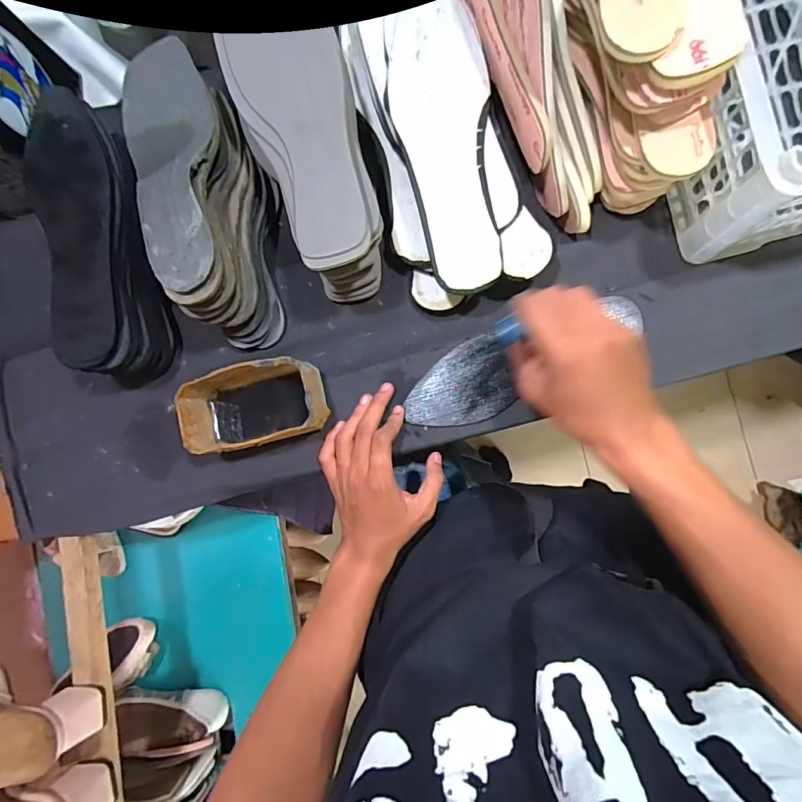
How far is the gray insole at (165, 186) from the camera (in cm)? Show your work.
Edges: (155, 42), (199, 285)
Physical span: about 21.3 cm
Span in the image = sqrt((199 - 155)^2 + (285 - 42)^2) = 247 px
Focal length: about 470 px
Depth = focal length * physical span / span in the image = 470 * 21.3 / 247 = 40.5 cm
